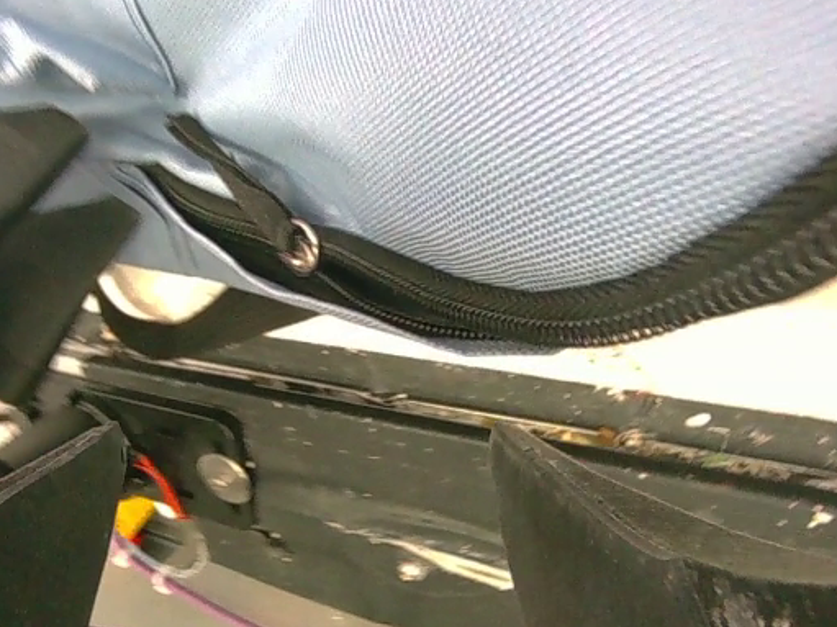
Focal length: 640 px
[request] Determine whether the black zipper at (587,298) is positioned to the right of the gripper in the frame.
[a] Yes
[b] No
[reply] [a] Yes
